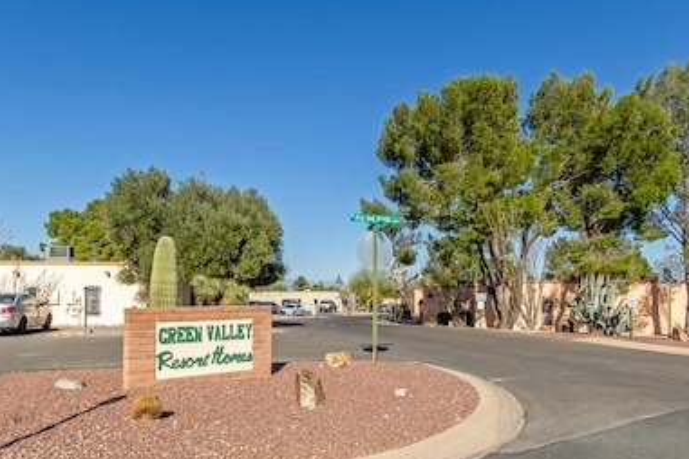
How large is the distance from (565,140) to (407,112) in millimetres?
7869

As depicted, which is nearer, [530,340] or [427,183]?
[530,340]

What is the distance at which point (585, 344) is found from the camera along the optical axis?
62.7ft

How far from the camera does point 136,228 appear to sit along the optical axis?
83.0 ft

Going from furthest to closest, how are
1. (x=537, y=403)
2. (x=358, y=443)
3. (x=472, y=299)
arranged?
1. (x=472, y=299)
2. (x=537, y=403)
3. (x=358, y=443)

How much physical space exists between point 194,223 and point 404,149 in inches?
465

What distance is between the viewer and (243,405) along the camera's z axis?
677 cm

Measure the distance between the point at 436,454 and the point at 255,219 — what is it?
1921 centimetres

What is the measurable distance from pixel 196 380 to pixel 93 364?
385 cm

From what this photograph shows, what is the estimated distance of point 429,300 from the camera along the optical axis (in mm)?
37992

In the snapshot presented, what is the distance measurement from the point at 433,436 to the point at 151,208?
22.3 meters

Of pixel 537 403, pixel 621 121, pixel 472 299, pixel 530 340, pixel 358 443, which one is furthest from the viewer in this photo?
pixel 472 299

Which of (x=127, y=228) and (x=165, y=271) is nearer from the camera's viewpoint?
(x=165, y=271)

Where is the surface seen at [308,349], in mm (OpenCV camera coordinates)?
(-1040, 3472, 15060)

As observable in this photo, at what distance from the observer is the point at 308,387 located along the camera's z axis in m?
6.83

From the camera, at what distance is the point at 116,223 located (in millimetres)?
25596

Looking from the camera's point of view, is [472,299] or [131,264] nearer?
[131,264]

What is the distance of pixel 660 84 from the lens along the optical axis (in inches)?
973

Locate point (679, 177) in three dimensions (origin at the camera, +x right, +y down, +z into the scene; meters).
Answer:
(13.25, -1.96, 21.58)

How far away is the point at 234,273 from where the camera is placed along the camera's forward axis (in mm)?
22208

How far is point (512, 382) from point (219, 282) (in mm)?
14848

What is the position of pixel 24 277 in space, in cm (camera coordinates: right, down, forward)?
(-1528, 235, 2536)

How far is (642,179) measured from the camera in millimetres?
22769
